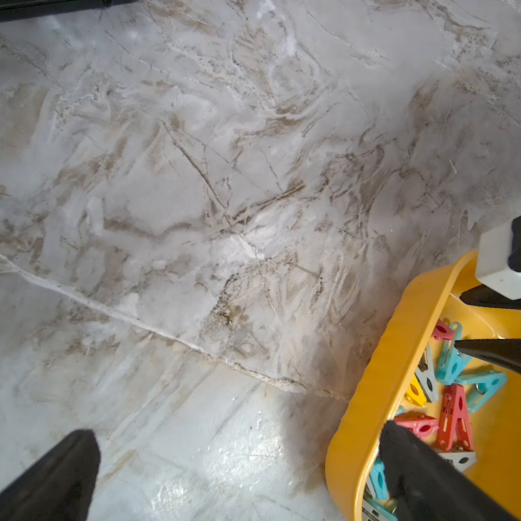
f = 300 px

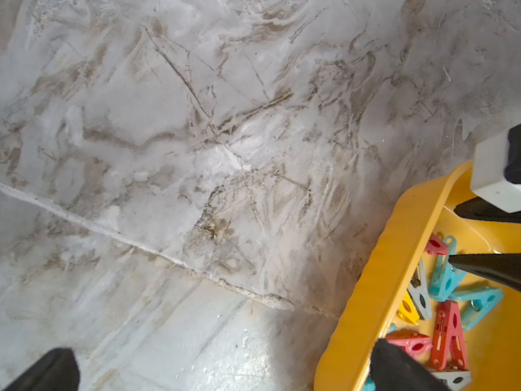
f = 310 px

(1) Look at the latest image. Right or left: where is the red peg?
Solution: right
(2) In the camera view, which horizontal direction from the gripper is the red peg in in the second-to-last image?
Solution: right
